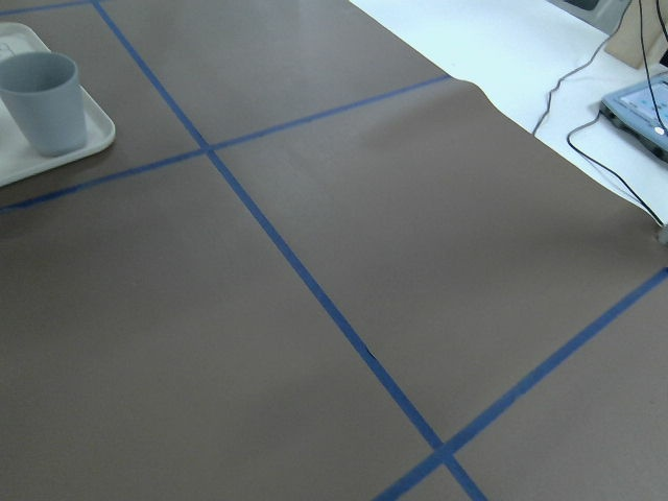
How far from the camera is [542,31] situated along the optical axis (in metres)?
1.133

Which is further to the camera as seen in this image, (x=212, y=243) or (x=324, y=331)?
(x=212, y=243)

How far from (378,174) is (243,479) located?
35.5cm

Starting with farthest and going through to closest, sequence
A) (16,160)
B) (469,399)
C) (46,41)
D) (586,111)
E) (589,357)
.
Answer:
(586,111) → (46,41) → (16,160) → (589,357) → (469,399)

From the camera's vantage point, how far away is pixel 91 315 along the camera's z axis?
0.401 metres

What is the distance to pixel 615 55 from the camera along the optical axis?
1082mm

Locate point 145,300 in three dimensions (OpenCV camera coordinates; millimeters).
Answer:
(-164, 44, 417)

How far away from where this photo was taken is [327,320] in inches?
16.78

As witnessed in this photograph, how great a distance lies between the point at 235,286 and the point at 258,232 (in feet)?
0.228

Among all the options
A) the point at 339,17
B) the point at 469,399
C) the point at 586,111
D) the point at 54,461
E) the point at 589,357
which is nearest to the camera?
the point at 54,461

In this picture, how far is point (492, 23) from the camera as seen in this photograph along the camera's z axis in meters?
1.128

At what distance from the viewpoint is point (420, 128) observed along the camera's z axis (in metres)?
0.635

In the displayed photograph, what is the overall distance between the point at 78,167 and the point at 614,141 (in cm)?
86.3

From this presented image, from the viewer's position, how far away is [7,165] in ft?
1.642

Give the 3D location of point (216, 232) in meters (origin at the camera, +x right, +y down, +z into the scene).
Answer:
(-0.117, -0.016, 0.477)

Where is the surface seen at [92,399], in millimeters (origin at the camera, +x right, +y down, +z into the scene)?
(-180, 112, 357)

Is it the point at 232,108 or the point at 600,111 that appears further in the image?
the point at 600,111

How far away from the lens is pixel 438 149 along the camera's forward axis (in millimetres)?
610

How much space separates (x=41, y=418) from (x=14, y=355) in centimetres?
6.0

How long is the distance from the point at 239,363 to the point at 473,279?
0.787 ft

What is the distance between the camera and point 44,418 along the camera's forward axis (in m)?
0.344

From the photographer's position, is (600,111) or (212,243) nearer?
(212,243)

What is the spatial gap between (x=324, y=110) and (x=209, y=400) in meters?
0.408
